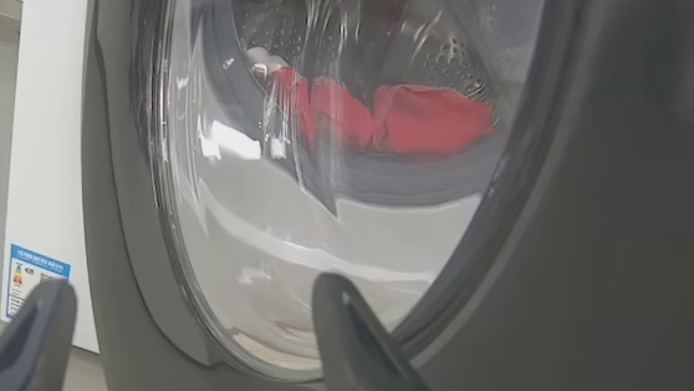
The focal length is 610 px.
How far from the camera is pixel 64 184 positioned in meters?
0.54

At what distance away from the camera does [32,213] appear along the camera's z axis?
0.55 m

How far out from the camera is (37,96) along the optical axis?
1.618ft

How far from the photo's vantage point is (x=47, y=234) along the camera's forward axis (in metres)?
0.58

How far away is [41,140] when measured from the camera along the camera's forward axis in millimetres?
515

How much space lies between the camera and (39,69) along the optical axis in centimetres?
48.1
